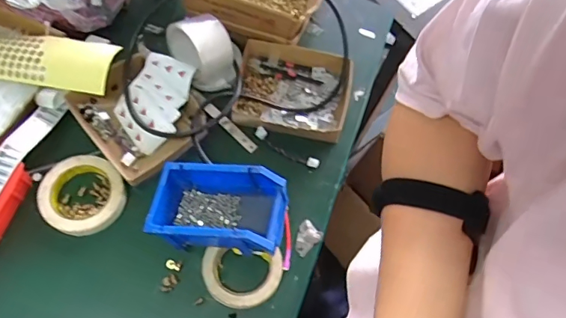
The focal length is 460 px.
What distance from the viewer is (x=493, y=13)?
0.258 meters

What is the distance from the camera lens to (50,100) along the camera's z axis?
2.229 feet

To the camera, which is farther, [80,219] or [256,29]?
[256,29]

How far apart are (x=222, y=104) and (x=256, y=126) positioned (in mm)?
63

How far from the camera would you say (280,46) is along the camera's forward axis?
0.749 meters

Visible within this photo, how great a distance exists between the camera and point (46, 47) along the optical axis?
2.272ft

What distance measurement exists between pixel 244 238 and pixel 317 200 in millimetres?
180

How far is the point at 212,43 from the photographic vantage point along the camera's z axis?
690 millimetres

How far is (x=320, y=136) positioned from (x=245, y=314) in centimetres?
28.1

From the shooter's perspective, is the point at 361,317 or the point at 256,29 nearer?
the point at 361,317

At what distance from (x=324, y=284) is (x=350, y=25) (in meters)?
0.666

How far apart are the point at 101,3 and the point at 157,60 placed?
132 mm

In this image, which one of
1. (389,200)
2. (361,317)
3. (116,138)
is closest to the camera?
(389,200)

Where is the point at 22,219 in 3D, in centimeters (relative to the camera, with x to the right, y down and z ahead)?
(-35.6, 8.3, 64.2)

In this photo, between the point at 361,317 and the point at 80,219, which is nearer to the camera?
the point at 361,317

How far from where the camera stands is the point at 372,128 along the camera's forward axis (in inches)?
56.60

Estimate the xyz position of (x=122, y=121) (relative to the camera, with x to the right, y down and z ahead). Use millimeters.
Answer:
(-244, -57, 709)

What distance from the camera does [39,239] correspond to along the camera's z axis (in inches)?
24.99

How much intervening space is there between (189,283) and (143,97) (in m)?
0.285

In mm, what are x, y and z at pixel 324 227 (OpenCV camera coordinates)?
(62, 101, 677)

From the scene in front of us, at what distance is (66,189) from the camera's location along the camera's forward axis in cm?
66.6

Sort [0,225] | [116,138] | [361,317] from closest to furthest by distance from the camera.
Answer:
1. [361,317]
2. [0,225]
3. [116,138]

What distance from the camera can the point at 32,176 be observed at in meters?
0.684
